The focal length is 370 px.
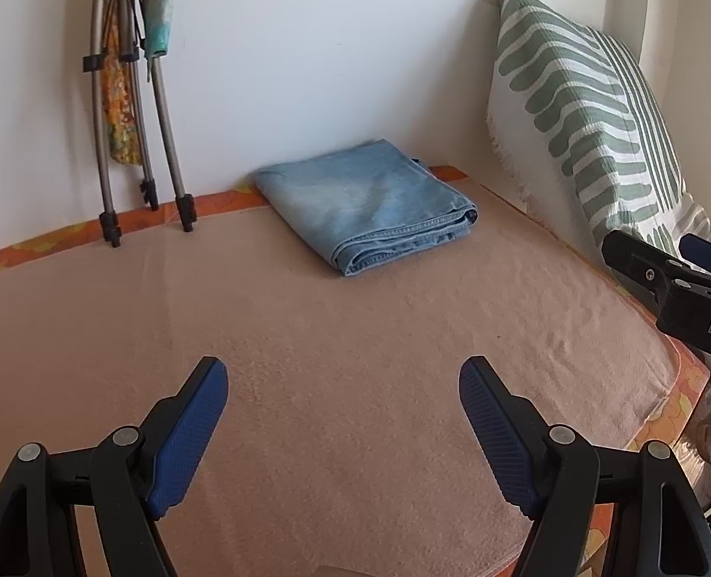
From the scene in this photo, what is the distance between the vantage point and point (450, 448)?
0.894ft

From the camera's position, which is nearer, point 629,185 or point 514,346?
point 514,346

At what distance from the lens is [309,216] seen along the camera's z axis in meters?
0.46

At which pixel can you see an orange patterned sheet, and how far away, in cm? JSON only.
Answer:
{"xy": [52, 247], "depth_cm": 40.5}

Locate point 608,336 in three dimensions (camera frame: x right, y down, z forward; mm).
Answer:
(294, 60, 357)

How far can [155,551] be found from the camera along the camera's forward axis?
45 millimetres

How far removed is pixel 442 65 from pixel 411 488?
0.64 metres

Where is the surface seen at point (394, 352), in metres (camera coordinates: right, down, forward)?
(0.036, 0.061, 0.346)

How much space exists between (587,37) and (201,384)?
89.4cm

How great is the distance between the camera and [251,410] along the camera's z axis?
0.896ft

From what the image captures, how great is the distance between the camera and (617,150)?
0.49m

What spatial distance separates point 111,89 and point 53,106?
97 mm

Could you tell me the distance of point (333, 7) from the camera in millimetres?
434

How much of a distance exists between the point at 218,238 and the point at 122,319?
0.548ft

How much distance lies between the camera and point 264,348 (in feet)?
1.06

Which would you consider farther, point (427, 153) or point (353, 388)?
point (427, 153)

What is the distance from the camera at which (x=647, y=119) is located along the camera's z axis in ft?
1.95

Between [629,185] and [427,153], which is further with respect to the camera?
[427,153]

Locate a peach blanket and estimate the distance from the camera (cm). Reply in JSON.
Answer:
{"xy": [326, 344], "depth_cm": 33.9}
